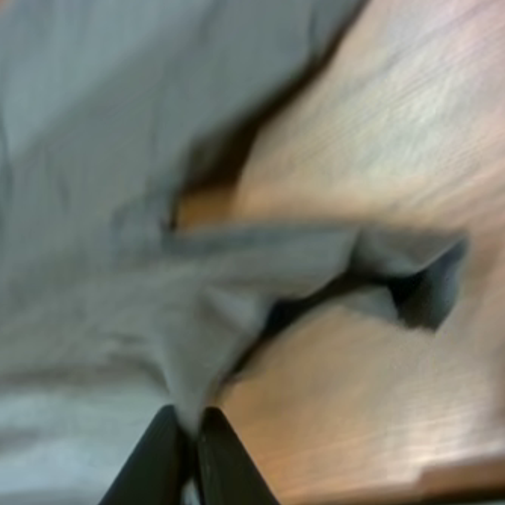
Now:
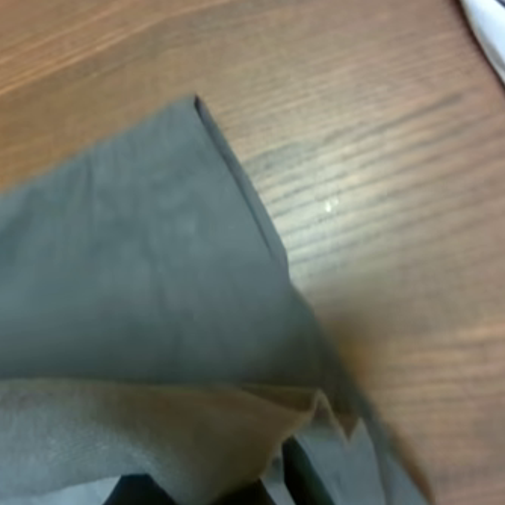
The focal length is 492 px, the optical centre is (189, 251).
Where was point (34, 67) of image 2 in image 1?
out of view
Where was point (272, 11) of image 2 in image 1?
out of view
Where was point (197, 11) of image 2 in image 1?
out of view
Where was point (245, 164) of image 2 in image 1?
out of view
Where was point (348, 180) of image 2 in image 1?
out of view
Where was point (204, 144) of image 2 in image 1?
out of view
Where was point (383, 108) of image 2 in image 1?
out of view
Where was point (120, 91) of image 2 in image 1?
out of view
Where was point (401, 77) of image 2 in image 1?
out of view
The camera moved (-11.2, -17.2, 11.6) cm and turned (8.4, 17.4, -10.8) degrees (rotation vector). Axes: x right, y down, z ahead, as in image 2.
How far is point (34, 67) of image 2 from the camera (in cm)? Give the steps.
Same point in image 1: out of view, so can't triangulate
Depth ≈ 33.1 cm
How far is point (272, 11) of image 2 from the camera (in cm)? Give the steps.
Same point in image 1: out of view, so can't triangulate
Depth ≈ 29.2 cm
